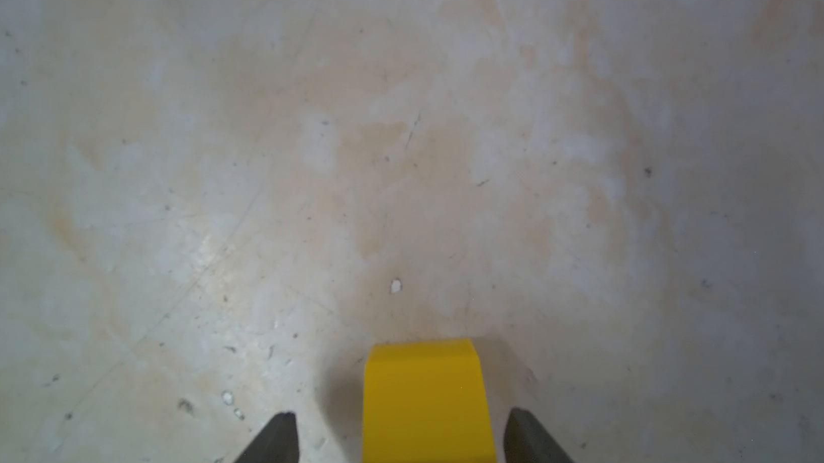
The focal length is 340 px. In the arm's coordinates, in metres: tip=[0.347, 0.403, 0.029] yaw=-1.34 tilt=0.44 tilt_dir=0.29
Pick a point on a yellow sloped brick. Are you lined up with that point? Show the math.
Yellow sloped brick: at (428, 407)
Going straight down, the gripper lands at: (406, 414)
Gap right in the image ≈ 0.006 m
Gap up in the image ≈ 0.008 m
Image right, in the arm's axes = (cos(yaw), sin(yaw)) = (cos(-1.34), sin(-1.34)) = (0.229, -0.973)
Image up, in the arm's axes = (-sin(yaw), cos(yaw)) = (0.973, 0.229)
Move = gap right × image right + gap up × image up = 0.006 × (0.229, -0.973) + 0.008 × (0.973, 0.229) = (0.009, -0.004) m
New position = tip + move = (0.347, 0.403) + (0.009, -0.004) = (0.356, 0.399) m
Distance to move = √(0.009² + (-0.004)²) = 0.010 m
Lined up (within 0.02 m)? 0.010 < 0.02, so yes
